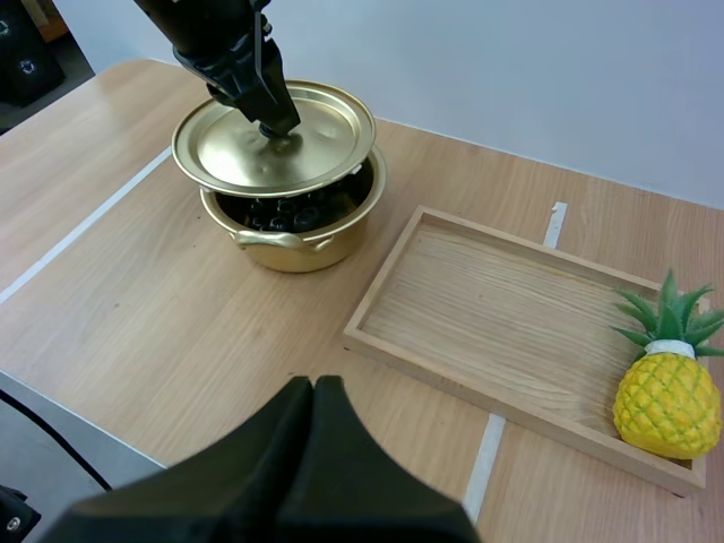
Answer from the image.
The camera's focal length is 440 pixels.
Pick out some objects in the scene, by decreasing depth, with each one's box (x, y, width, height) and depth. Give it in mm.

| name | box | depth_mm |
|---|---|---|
| gold pot | [200, 147, 187, 126] | 365 |
| wooden tray | [344, 207, 361, 288] | 363 |
| yellow toy pineapple | [613, 272, 111, 187] | 267 |

